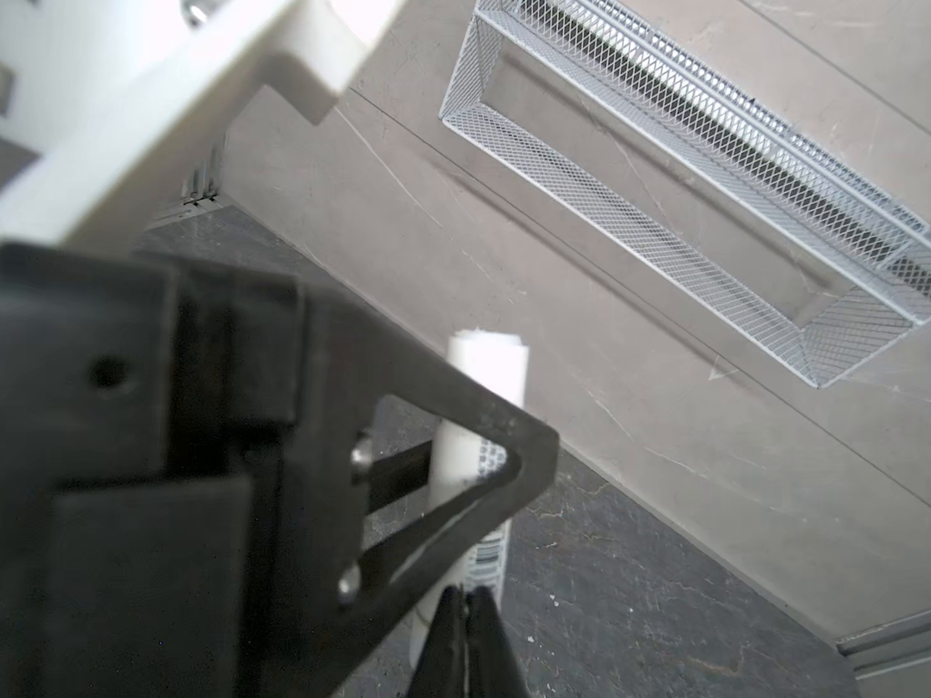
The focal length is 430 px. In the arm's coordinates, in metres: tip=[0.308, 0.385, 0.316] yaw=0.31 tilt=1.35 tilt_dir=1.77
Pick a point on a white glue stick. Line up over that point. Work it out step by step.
White glue stick: at (489, 354)
Spot straight below the gripper: below the picture
Gap right in the picture: about -0.005 m
Gap up in the picture: about 0.049 m
Picture right, in the arm's axes = (cos(yaw), sin(yaw)) = (cos(0.31), sin(0.31)) = (0.952, 0.305)
Picture up, in the arm's axes = (-sin(yaw), cos(yaw)) = (-0.305, 0.952)
Move = gap right * picture right + gap up * picture up = -0.005 * (0.952, 0.305) + 0.049 * (-0.305, 0.952) = (-0.020, 0.045) m
New position = tip + move = (0.308, 0.385) + (-0.020, 0.045) = (0.288, 0.430) m
Distance to move = sqrt((-0.020)^2 + 0.045^2) = 0.049 m
Lined up already (within 0.02 m)? 0.049 >= 0.02, so no
